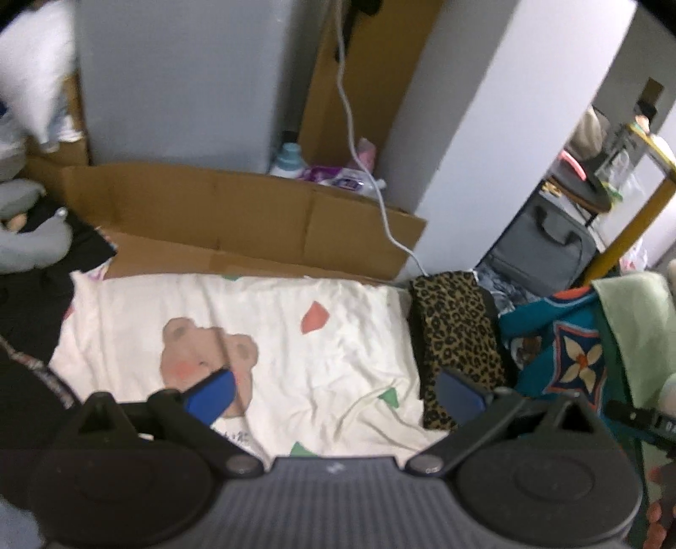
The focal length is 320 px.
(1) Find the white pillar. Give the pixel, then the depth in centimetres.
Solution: (486, 139), 47 centimetres
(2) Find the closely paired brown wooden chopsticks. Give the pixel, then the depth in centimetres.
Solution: I can't see the closely paired brown wooden chopsticks here.
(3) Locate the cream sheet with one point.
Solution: (275, 338)
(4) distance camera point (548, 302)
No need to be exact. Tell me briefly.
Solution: Estimated at 56 centimetres.
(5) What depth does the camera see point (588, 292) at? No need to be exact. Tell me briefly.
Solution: Roughly 47 centimetres from the viewpoint.
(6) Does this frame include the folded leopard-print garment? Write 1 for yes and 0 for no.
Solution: 1
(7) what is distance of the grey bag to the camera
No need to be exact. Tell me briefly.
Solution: Somewhere near 83 centimetres.
